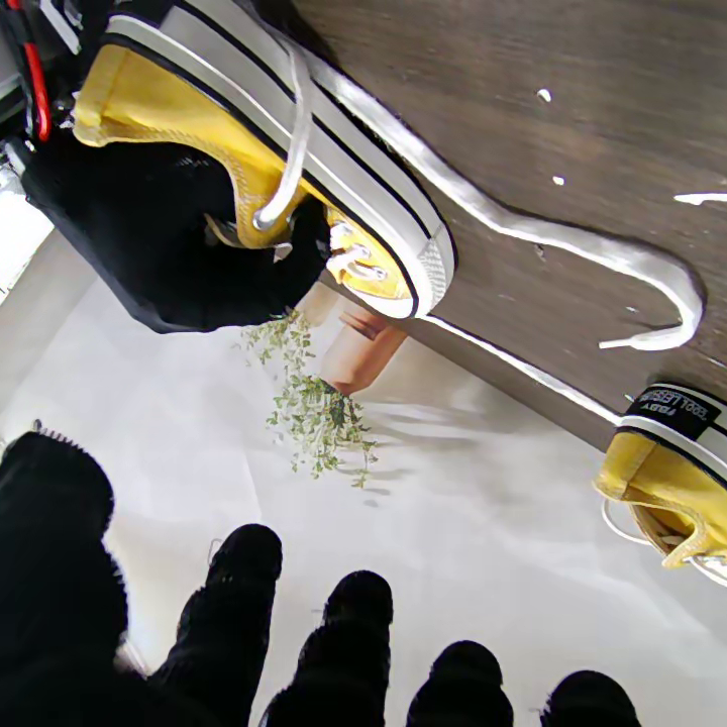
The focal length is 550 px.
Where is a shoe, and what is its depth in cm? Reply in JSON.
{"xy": [201, 84], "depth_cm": 19.7}
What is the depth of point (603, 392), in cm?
35.5
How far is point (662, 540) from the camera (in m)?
0.293
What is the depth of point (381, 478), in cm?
61.0
